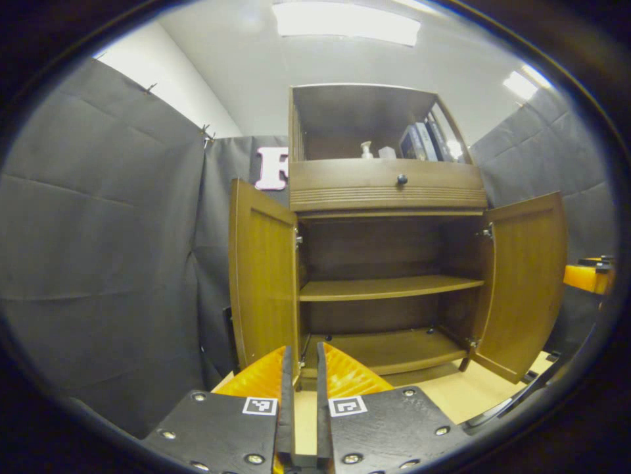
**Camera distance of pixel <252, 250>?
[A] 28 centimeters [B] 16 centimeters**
A

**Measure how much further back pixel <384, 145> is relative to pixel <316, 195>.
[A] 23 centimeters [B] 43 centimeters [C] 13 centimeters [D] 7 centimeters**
B

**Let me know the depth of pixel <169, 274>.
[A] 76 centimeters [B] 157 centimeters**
A

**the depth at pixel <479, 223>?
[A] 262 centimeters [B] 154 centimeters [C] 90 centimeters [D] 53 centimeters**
D

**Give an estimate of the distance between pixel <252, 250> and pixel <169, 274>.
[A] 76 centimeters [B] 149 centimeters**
A

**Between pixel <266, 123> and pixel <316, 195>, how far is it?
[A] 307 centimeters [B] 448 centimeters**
A

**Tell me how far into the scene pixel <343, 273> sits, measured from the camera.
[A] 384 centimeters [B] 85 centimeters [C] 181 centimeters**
B

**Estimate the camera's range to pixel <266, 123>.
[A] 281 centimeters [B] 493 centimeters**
A

